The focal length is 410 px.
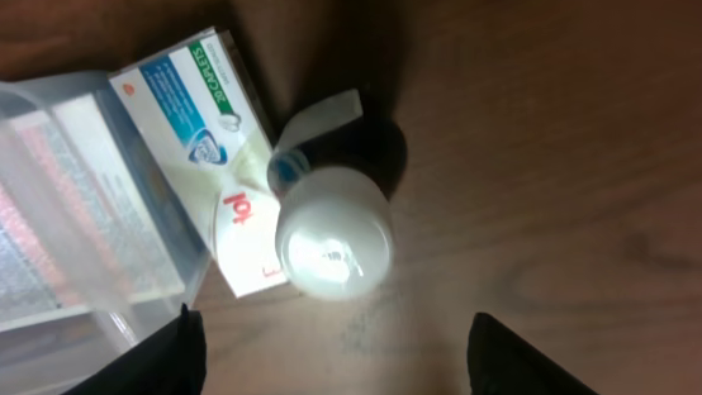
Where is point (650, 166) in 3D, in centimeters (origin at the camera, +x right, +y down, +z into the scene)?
(15.0, -1.6, 20.9)

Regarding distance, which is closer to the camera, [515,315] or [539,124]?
[539,124]

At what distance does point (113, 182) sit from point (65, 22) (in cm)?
7.4

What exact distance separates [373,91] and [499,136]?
0.065 meters

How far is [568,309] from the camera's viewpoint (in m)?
0.246

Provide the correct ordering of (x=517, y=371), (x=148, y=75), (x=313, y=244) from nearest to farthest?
(x=517, y=371)
(x=313, y=244)
(x=148, y=75)

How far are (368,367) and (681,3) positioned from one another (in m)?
0.246

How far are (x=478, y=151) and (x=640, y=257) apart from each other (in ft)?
0.381

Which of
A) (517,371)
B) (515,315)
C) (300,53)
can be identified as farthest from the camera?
(515,315)

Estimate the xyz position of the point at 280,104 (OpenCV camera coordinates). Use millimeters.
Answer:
(-33, -44, 192)

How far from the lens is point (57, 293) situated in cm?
20.3

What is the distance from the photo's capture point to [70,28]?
17.5 cm

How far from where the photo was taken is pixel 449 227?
22.1 cm

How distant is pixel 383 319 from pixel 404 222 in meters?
0.067

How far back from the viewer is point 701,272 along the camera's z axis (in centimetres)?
23.7

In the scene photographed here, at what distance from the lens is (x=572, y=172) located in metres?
0.210

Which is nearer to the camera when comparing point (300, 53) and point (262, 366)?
point (300, 53)

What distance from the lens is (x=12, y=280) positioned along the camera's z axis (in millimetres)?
201

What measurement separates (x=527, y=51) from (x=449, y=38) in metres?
0.036

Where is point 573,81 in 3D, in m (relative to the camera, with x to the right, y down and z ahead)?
(0.102, -0.053, 0.191)

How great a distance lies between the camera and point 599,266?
234 mm

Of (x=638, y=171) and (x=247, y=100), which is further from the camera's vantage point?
(x=638, y=171)

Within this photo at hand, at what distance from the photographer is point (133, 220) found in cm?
18.5
